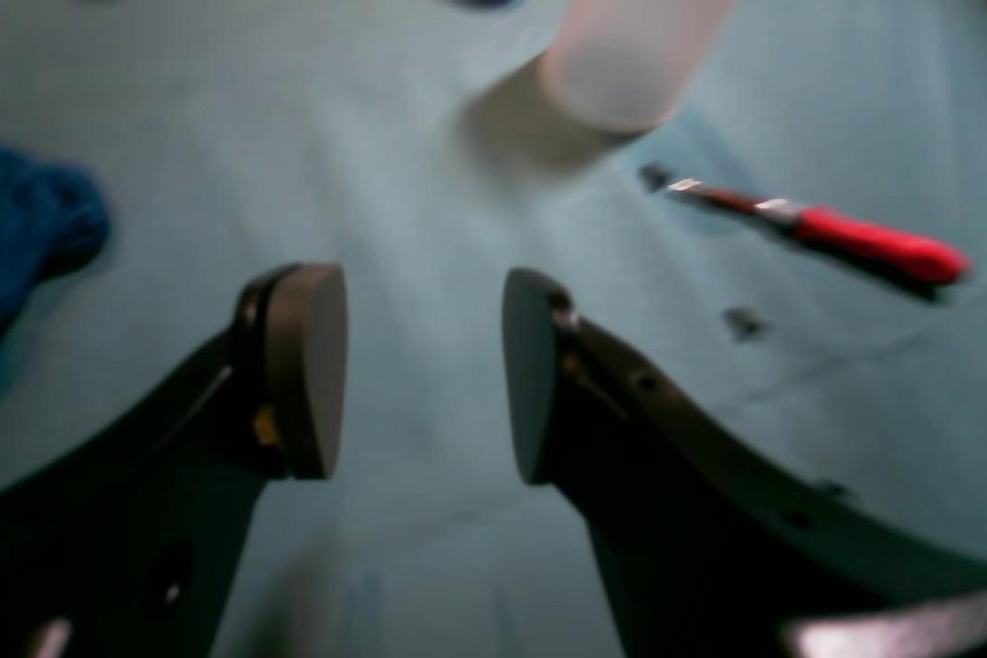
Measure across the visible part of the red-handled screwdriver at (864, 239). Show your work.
True span: about 15.5 cm
Opposite edges: (682, 180), (963, 272)
Span in the image = sqrt((963 - 682)^2 + (272 - 180)^2) = 296 px
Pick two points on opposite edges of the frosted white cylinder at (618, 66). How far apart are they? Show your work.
True span: about 8.4 cm
Opposite edges: (539, 66), (697, 66)
Span in the image = 697 - 539 = 158 px
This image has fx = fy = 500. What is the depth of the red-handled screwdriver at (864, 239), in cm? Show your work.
Distance from the camera = focal length * true span / span in the image = 500 * 15.5 / 296 = 26.2 cm
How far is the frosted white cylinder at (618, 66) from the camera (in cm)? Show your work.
Distance from the camera = focal length * true span / span in the image = 500 * 8.4 / 158 = 26.6 cm
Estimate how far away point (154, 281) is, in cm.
20.1
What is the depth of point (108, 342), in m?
0.187
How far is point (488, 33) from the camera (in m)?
0.314
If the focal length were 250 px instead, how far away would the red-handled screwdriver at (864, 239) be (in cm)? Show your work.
Distance from the camera = focal length * true span / span in the image = 250 * 15.5 / 296 = 13.1 cm
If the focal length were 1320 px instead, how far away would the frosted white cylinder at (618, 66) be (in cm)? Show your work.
Distance from the camera = focal length * true span / span in the image = 1320 * 8.4 / 158 = 70.2 cm
